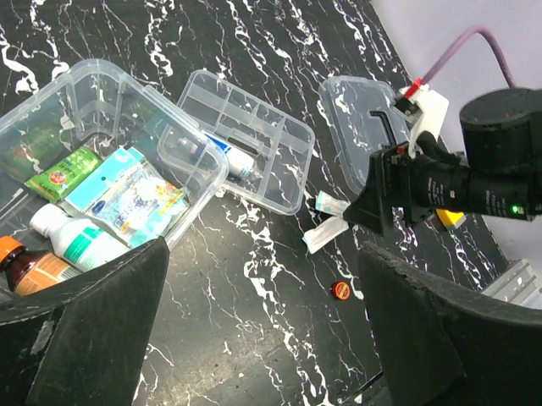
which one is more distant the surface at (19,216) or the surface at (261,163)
the surface at (261,163)

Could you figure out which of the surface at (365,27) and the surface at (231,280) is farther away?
the surface at (365,27)

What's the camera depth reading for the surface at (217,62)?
51.1 centimetres

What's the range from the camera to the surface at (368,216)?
41.6 centimetres

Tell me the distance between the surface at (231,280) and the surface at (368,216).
18.9 centimetres

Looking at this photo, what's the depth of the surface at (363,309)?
48.4 centimetres

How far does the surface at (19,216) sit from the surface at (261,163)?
28.8 centimetres

